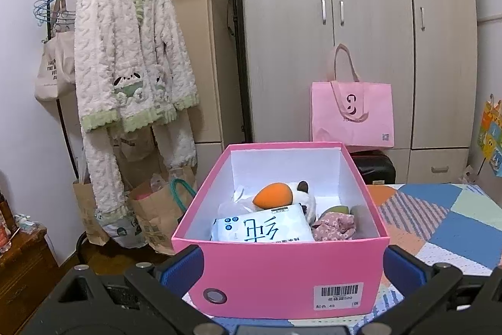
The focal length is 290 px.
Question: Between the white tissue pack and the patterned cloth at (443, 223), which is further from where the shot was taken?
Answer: The patterned cloth

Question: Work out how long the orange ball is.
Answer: 0.053 m

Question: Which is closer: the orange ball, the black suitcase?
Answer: The orange ball

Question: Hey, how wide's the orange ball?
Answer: 0.033 m

